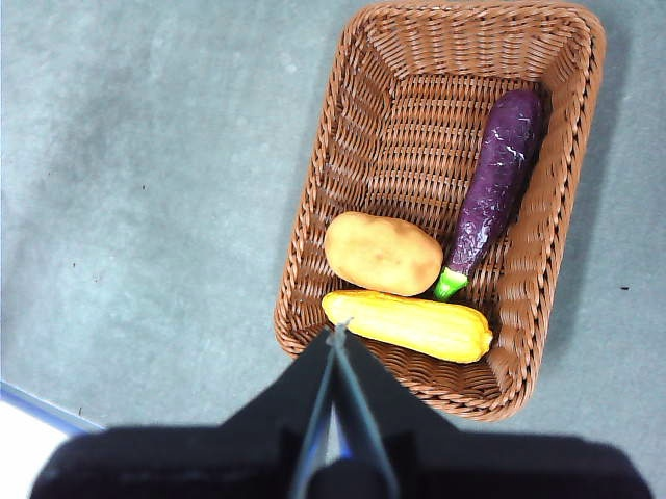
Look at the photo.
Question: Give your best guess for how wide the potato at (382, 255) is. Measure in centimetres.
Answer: 5.5 centimetres

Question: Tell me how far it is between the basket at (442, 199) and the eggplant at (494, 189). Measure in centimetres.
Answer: 5.5 centimetres

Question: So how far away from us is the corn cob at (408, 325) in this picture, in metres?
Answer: 0.345 metres

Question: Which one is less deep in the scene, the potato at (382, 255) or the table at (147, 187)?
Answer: the potato

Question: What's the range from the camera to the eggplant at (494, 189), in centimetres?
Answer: 34.0 centimetres

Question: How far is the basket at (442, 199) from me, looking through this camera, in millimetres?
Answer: 388 millimetres

